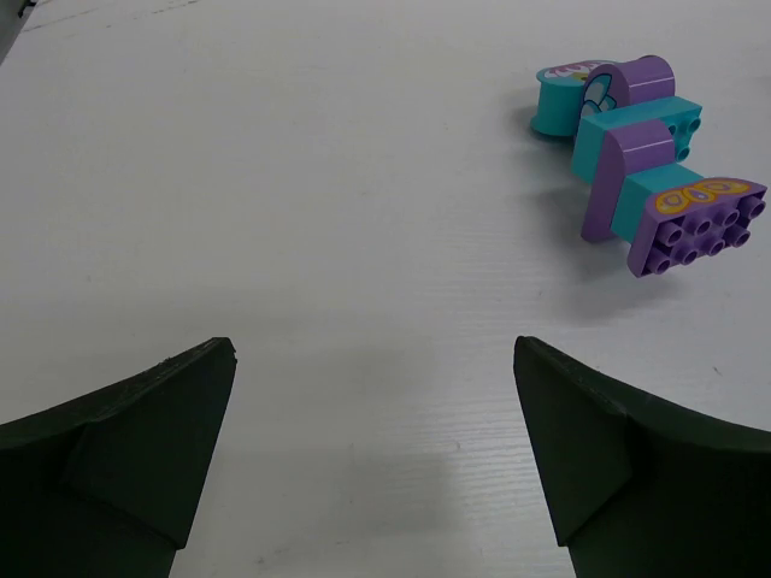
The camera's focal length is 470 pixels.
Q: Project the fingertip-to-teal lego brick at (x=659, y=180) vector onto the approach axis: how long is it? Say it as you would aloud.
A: ten centimetres
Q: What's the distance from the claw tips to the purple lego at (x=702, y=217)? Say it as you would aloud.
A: sixteen centimetres
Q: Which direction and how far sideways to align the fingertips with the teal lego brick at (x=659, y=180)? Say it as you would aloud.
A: right: thirteen centimetres
